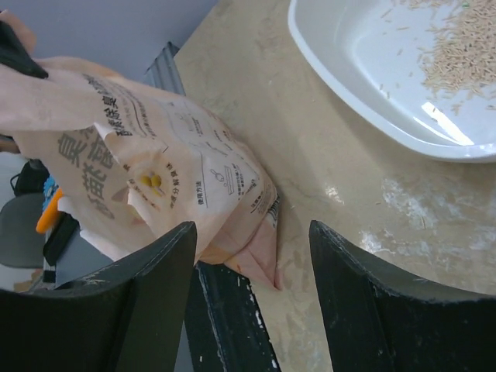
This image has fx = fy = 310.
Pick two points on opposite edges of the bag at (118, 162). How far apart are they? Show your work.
Actual span ≈ 22.2 cm
Edge pixels: (18, 145), (275, 189)
Span in the image = √((275 − 18)² + (189 − 145)²) = 261 px
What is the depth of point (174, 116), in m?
0.288
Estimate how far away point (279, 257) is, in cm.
33.2
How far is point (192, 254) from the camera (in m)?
0.141
